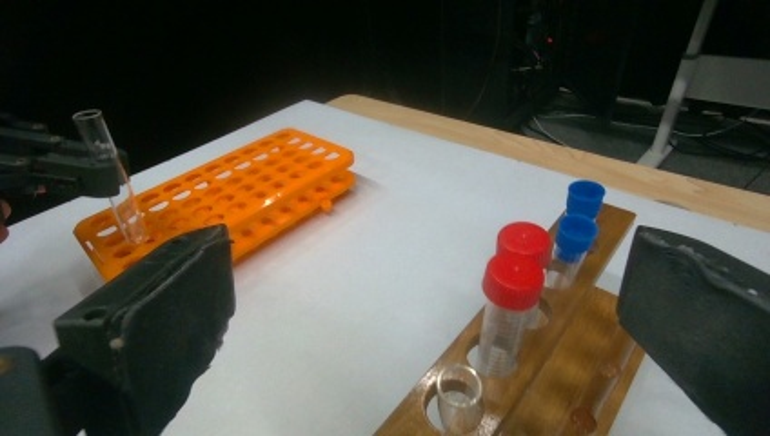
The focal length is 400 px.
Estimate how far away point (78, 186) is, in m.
0.25
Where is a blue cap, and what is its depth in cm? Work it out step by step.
Position in the image: (578, 231)
Opposite edges: (558, 234), (596, 234)
Span in the image = 596 - 558 = 38 px
Physical span ≈ 1.6 cm
Distance from the camera = focal length × physical span / span in the image = 400 × 1.6 / 38 = 16.8 cm
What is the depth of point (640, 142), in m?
1.67
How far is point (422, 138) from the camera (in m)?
0.52
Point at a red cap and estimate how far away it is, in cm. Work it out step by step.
Position in the image: (514, 277)
Opposite edges: (483, 282), (542, 282)
Span in the image = 542 - 483 = 59 px
Physical span ≈ 2.0 cm
Distance from the camera = focal length × physical span / span in the image = 400 × 2.0 / 59 = 13.6 cm
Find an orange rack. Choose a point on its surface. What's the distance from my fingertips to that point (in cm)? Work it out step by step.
Where the fingertips would meet: at (415, 240), depth ≈ 11.2 cm
Orange rack: at (264, 186), depth ≈ 37.4 cm
Ahead = object depth - fingertip depth = 37.4 - 11.2 = 26.2 cm
Right of the fingertips ≈ -12.2 cm
Down from the fingertips ≈ -3.6 cm
Distance = √(ahead² + right² + down²) = √(26.2² + (-12.2)² + (-3.6)²) = 29.1 cm
